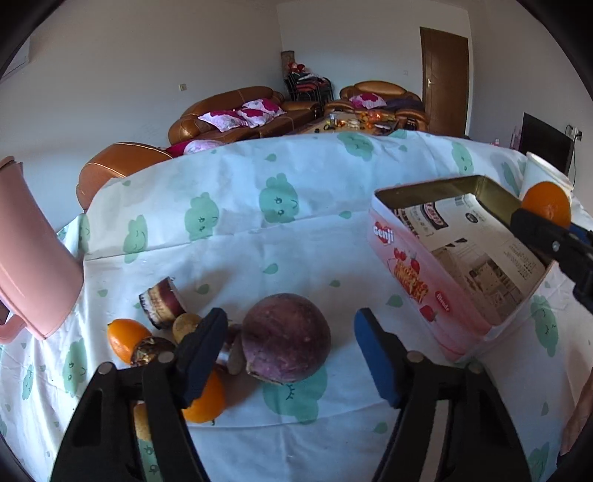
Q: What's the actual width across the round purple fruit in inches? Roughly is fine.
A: 2 in.
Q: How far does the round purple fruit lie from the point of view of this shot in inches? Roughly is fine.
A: 4 in.
